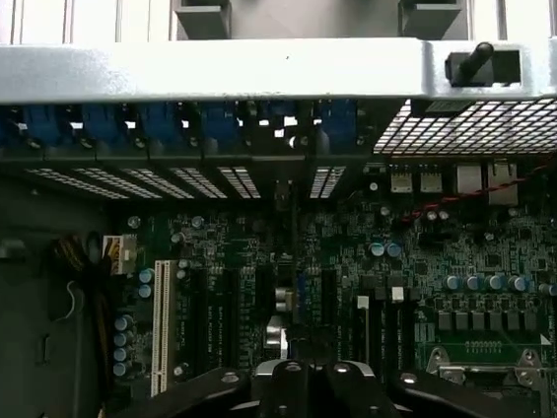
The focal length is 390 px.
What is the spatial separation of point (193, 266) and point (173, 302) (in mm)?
25

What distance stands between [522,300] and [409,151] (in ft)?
0.404

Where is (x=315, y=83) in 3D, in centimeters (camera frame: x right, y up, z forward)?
(1.0, 3.3, 10.2)

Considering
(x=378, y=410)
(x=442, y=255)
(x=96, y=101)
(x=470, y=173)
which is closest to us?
(x=378, y=410)

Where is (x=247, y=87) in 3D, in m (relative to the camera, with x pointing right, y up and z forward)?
(-0.008, 0.032, 0.103)

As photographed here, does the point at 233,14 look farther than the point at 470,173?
Yes

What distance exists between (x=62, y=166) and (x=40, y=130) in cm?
2.2

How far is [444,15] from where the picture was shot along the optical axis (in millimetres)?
245

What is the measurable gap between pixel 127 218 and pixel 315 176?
0.140m

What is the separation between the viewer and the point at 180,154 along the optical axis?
5.71 inches

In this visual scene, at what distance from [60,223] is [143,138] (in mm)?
93

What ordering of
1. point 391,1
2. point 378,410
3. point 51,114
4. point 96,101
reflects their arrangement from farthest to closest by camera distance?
point 391,1, point 51,114, point 96,101, point 378,410

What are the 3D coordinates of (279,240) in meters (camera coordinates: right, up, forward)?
(0.001, -0.020, 0.248)

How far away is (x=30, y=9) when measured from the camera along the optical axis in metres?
0.296

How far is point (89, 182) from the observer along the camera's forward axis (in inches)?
7.46

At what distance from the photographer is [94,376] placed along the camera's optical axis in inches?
9.15

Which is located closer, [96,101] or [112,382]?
[96,101]

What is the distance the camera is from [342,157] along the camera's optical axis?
0.143 meters

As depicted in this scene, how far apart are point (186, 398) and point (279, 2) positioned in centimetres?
27.8

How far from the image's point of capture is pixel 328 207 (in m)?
0.249

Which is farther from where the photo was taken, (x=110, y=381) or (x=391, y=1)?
(x=391, y=1)

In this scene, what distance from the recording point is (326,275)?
0.792ft

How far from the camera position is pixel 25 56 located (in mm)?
107
